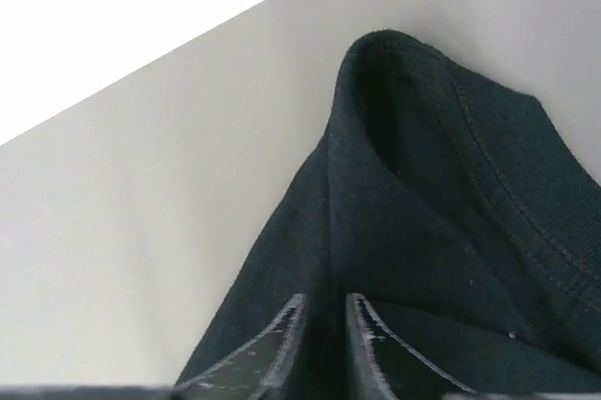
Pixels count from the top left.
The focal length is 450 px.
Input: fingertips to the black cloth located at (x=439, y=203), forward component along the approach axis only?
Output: 0.017m
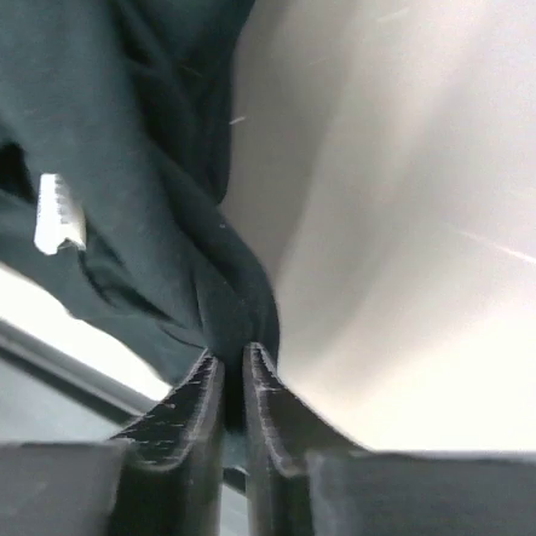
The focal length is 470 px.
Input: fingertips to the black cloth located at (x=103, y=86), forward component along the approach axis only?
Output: 0.076m
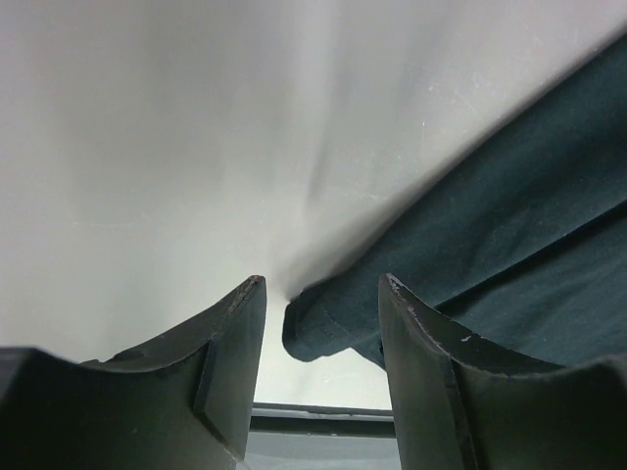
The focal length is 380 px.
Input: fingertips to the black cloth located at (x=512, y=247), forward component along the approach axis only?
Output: 0.032m
